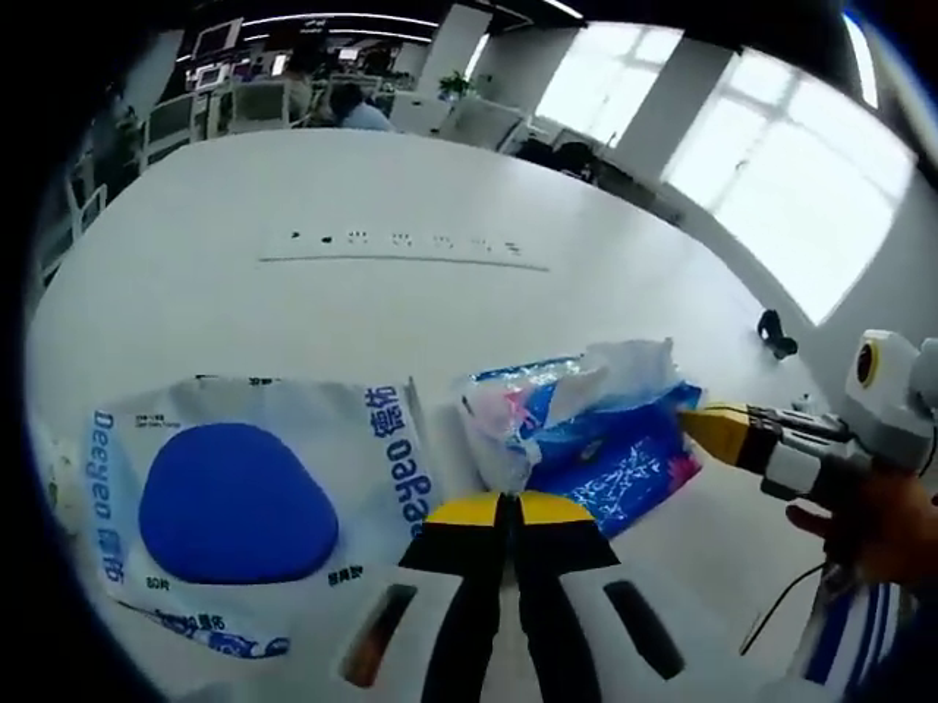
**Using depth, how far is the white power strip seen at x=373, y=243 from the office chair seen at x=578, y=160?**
2356 mm

